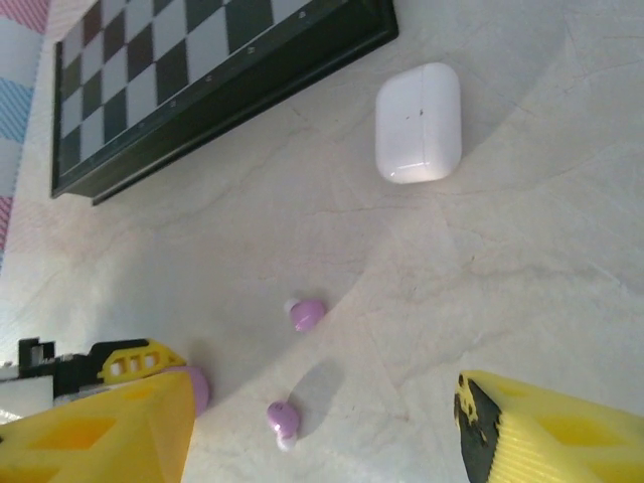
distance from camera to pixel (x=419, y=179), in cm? 20.2cm.
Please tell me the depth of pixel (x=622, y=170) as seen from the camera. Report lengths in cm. 16.1cm.
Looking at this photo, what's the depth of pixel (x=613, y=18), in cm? 16.9cm.
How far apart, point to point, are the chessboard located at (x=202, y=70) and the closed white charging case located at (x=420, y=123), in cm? 16.0cm.
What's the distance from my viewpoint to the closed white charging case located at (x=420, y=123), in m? 0.192m.
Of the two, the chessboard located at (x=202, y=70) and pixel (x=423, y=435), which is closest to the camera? Pixel (x=423, y=435).
